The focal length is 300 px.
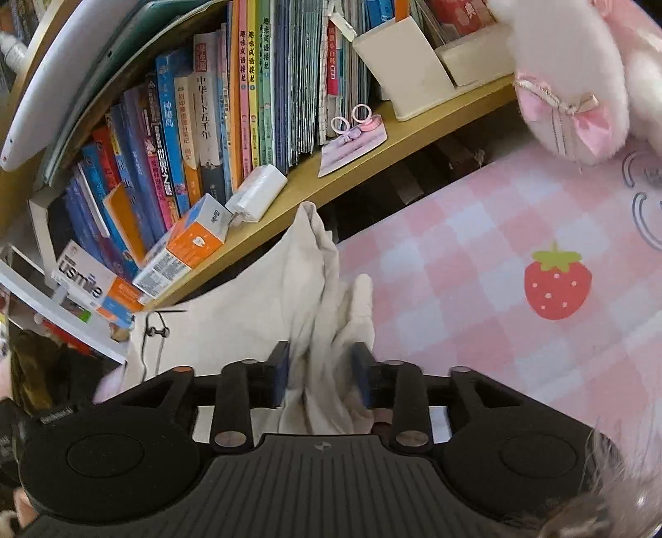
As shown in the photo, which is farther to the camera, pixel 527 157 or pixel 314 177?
pixel 314 177

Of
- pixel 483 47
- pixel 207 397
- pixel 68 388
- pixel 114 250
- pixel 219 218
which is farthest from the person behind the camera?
pixel 68 388

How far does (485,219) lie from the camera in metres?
0.168

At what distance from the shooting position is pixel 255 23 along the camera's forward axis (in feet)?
0.642

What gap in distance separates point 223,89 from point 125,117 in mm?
112

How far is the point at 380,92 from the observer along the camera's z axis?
248 mm

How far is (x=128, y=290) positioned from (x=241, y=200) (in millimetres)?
253

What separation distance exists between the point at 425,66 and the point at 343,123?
0.097 meters

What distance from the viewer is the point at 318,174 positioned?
24.9 cm

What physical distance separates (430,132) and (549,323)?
15.8 cm

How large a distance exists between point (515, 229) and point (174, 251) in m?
0.313

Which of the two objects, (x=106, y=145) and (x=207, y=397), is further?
(x=106, y=145)

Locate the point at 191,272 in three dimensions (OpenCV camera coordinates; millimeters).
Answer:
(-143, -1, 321)

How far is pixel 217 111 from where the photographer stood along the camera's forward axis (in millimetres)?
263

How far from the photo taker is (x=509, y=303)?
0.433 feet

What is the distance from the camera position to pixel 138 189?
0.308m

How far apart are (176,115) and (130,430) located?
0.294 meters

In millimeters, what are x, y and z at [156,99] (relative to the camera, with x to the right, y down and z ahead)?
(-156, -166, 227)

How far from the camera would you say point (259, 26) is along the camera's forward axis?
0.198m

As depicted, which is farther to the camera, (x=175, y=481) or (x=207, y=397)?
(x=207, y=397)

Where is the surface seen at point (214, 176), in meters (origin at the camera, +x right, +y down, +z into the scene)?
(-0.116, -0.108, 0.313)

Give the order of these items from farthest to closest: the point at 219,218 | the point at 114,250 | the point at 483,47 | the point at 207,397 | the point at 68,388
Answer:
the point at 68,388, the point at 114,250, the point at 219,218, the point at 483,47, the point at 207,397

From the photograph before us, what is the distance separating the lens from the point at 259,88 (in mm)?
242
